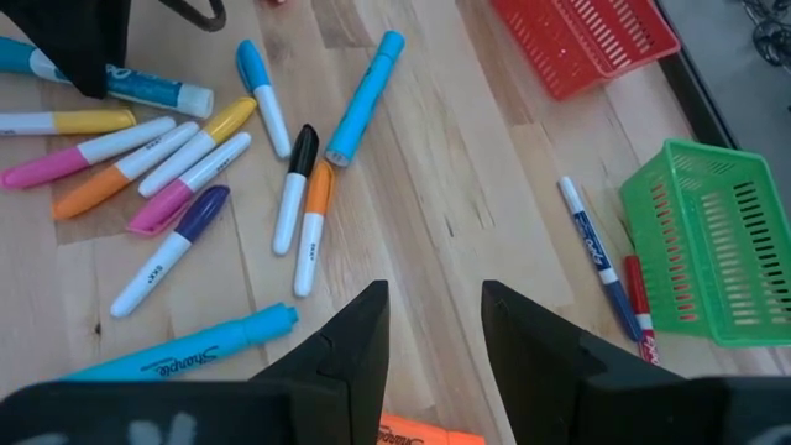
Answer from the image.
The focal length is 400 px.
If this picture were projected onto a translucent screen, which side would the red marker at 649,335 be on for someone watching from behind it: left or right?
left

In this photo, which edge of the red marker at 649,335 faces toward the light blue marker at 341,148: left or right?
left

If the green basket at 701,203 were slid sideways to the nearer side edge of the photo, which edge would it reach, right or left?
right

Sideways bump of the blue-capped marker at 251,67 with the gripper: trailing edge is left or right, camera view?
right

Suppose two copies of the green basket at 701,203 slid sideways at the same speed in opposite directions. Which way, left or right, is the one that exits the photo last going?
left

